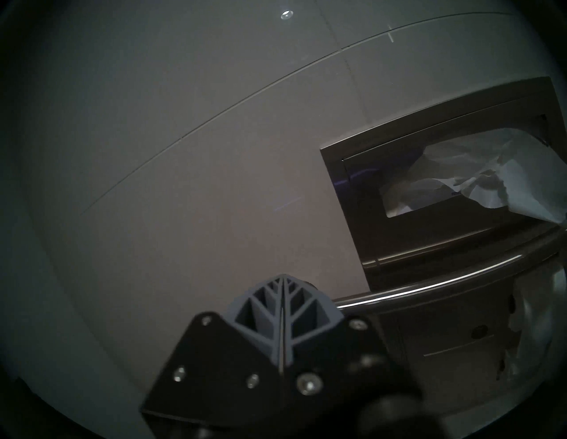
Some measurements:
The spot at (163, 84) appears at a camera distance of 34.7 centimetres.
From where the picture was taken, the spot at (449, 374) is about 38.3 centimetres away.
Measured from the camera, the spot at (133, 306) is 57.4 centimetres away.
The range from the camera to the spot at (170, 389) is 5.0 centimetres.
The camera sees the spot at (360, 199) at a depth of 32.4 centimetres.
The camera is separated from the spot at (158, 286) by 51.0 centimetres.
